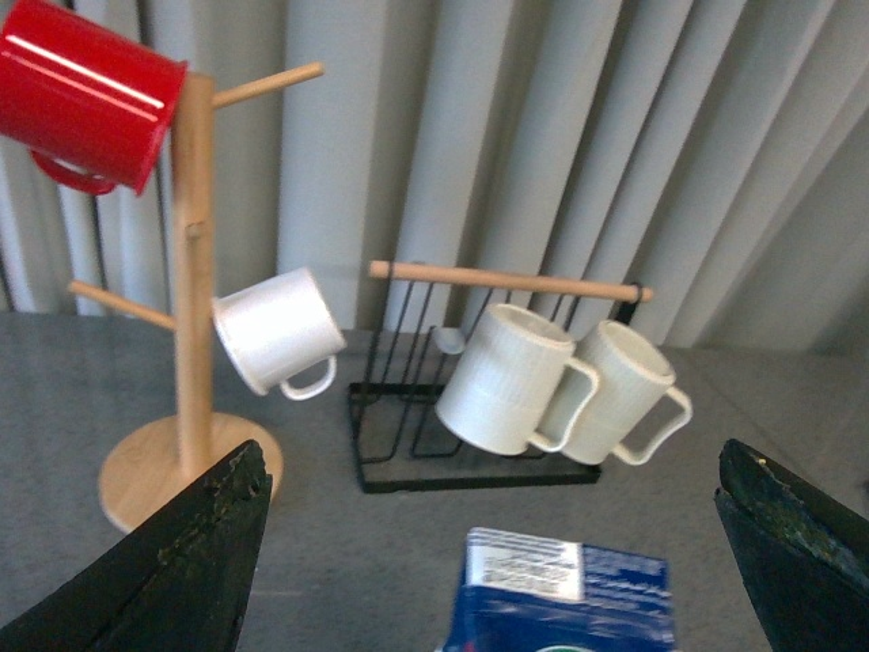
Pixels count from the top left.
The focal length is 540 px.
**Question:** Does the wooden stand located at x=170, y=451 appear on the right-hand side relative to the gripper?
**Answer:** no

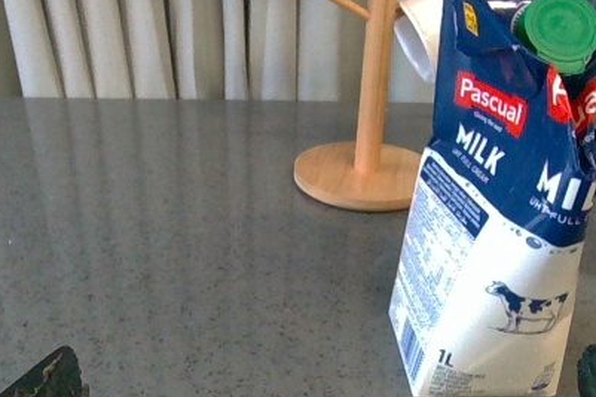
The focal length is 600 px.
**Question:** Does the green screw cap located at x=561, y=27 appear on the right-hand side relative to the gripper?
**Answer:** yes

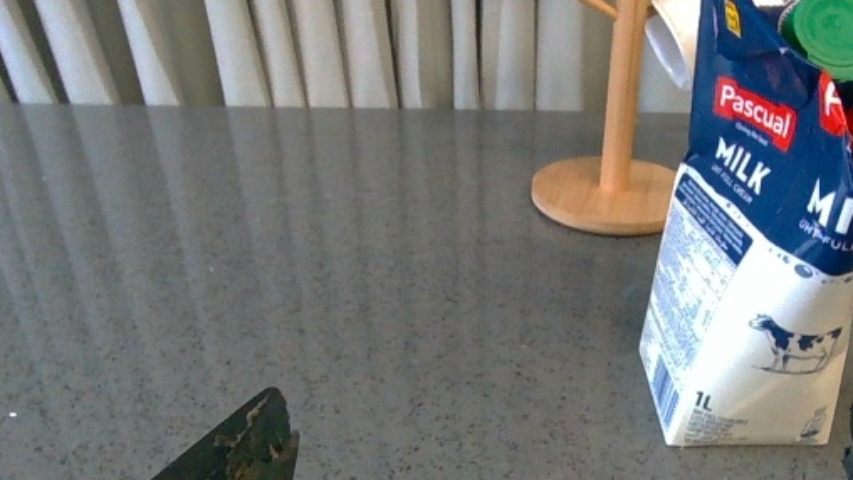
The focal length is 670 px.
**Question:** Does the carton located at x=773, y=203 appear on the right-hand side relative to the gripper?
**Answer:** yes

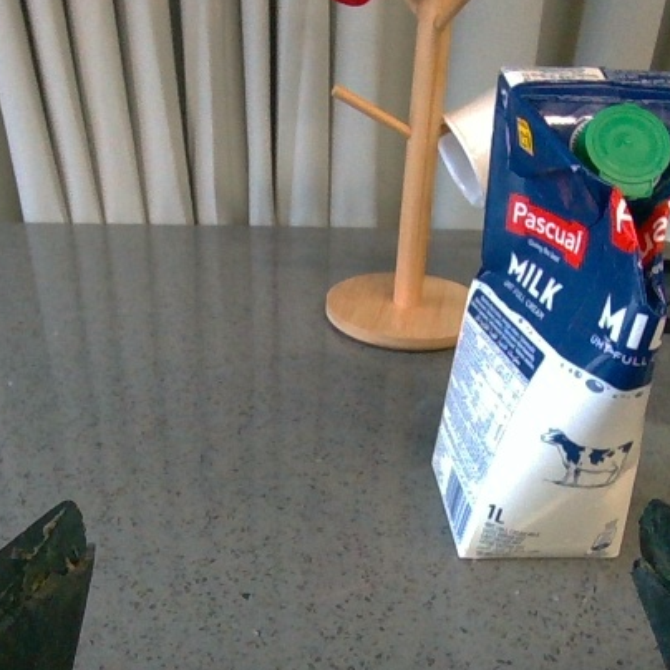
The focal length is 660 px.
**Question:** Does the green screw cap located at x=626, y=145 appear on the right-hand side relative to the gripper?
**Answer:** yes

